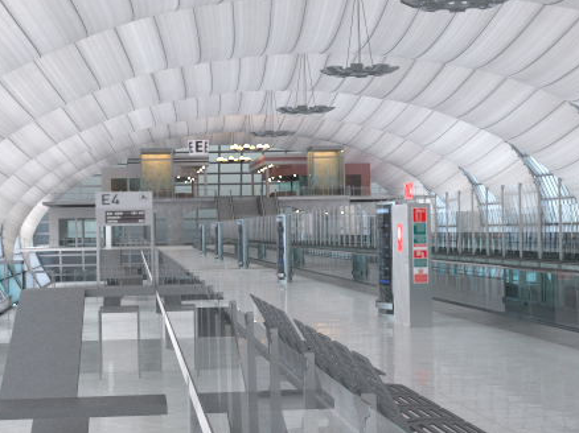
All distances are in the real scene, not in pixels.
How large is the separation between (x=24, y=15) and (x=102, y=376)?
17.0 m

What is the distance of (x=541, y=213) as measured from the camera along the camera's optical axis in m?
19.8

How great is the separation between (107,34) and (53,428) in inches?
1376

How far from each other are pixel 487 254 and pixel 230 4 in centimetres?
4089

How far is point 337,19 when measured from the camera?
6380cm

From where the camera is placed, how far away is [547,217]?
63.8ft

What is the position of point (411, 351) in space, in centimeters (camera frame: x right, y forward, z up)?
(143, 1385, -159)

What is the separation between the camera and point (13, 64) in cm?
4772

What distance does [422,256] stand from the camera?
56.6 feet

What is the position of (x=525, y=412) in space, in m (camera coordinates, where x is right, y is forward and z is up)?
(1.84, 9.25, -1.54)

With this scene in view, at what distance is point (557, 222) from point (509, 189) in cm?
244

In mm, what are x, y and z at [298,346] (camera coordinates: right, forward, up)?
(60, 8549, -949)

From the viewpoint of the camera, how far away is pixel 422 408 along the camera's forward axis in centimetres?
652

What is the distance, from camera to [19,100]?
206 feet

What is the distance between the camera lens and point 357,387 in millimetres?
6144

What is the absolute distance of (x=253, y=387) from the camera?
17.9ft
